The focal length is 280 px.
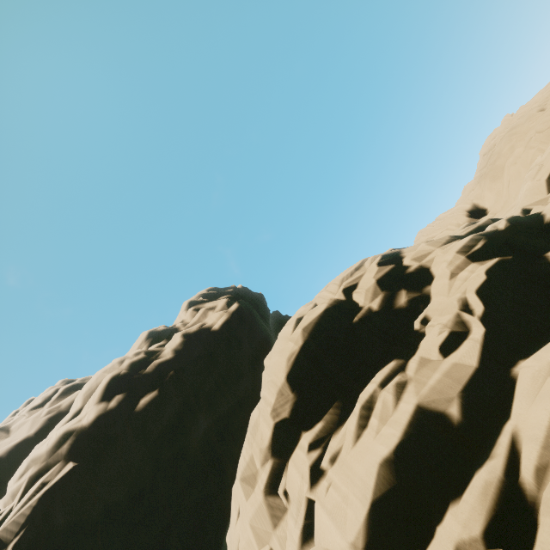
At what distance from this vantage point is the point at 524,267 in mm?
11633

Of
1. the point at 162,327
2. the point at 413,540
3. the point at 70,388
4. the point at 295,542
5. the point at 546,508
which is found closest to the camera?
the point at 546,508

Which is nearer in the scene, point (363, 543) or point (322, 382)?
point (363, 543)

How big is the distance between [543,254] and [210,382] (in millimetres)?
25917

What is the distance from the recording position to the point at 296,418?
36.6 ft

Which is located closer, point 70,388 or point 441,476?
point 441,476

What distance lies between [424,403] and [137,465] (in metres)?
23.2

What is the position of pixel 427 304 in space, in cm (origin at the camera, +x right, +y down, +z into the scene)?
(731, 142, 1319)

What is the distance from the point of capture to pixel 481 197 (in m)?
29.0

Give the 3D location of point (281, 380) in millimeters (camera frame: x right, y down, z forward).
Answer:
(286, 4672, 12203)

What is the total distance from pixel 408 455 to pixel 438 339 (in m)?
4.52

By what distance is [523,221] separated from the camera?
13.3 metres

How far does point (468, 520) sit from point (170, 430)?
22489 mm

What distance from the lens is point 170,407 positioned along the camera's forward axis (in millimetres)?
24625

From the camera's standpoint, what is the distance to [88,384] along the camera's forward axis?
2889 centimetres

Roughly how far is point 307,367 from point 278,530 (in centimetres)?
587

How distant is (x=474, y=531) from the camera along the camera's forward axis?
6.17 metres

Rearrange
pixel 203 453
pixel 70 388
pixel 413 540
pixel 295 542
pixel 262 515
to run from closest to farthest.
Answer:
pixel 413 540
pixel 295 542
pixel 262 515
pixel 203 453
pixel 70 388

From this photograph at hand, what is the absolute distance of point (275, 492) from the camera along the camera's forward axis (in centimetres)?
1062

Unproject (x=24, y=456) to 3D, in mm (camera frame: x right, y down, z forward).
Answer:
(-30516, 22141, 33500)

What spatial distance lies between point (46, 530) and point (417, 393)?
25.2 metres

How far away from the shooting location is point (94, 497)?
19.9 m

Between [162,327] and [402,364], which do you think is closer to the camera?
[402,364]
